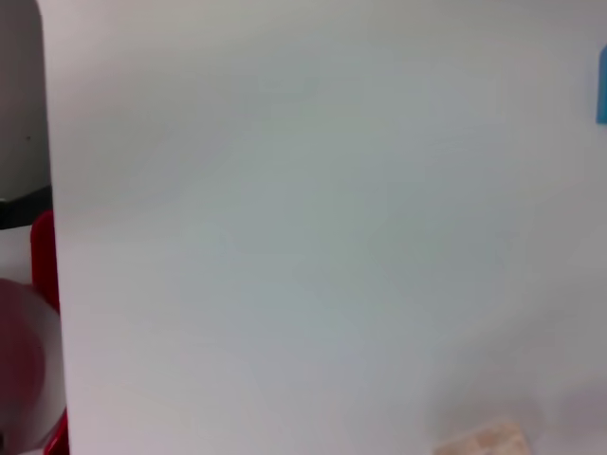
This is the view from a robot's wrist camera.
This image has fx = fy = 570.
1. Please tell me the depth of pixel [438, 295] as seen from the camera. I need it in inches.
9.1 in.
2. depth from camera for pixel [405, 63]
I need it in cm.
25.4 cm.
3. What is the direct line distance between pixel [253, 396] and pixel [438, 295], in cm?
8.4 cm.
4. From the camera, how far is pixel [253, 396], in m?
0.229 m.
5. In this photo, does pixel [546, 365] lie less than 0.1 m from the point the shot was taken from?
No.
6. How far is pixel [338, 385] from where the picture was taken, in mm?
227 mm.
